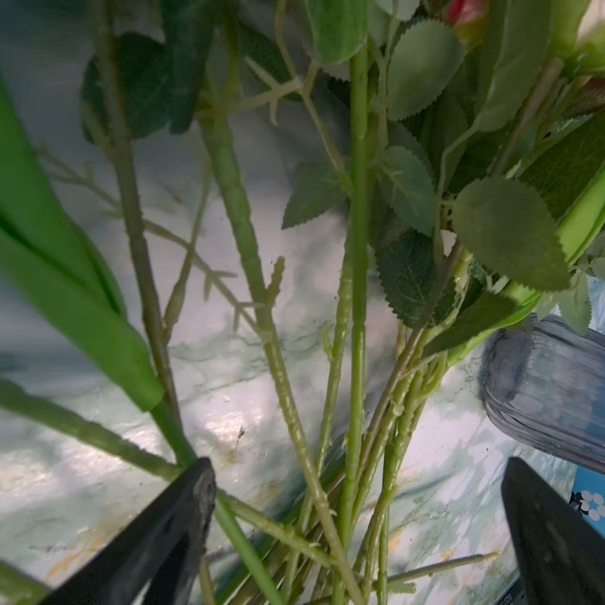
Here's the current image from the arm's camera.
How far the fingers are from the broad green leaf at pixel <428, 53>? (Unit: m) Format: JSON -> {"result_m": 0.129}
